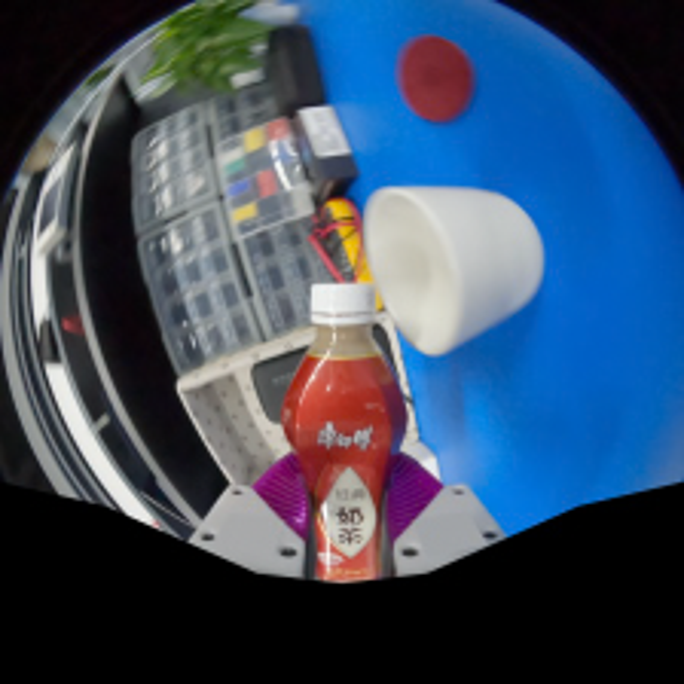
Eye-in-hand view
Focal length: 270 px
<question>Tell me how far into the scene the bottle near (x=340, y=438) sits, measured from the camera. Answer in a sentence.</question>
<answer>I'd estimate 97 mm.</answer>
<question>How far is the spot at pixel (x=425, y=444) from where the picture was taken? Answer in a sentence.</question>
<answer>That's 442 mm.</answer>
<question>If I'm looking through this camera, how far away is the spot at pixel (x=151, y=343)? Answer in a sentence.</question>
<answer>The camera is 447 mm from the spot at pixel (x=151, y=343).</answer>
<question>What's the depth to the spot at pixel (x=145, y=364)? Answer in a sentence.</question>
<answer>That's 396 mm.</answer>
